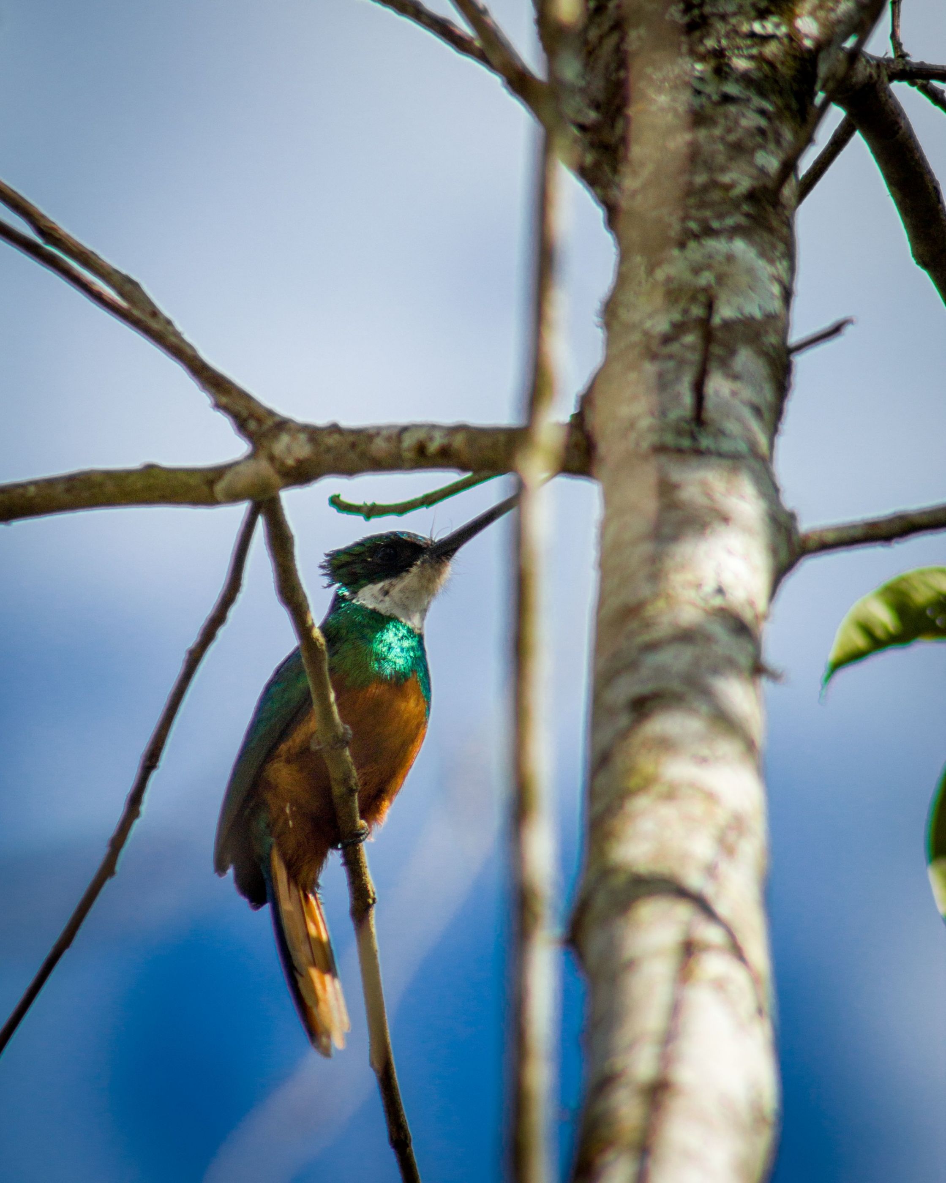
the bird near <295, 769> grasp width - 67 mm.
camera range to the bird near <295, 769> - 676 mm.
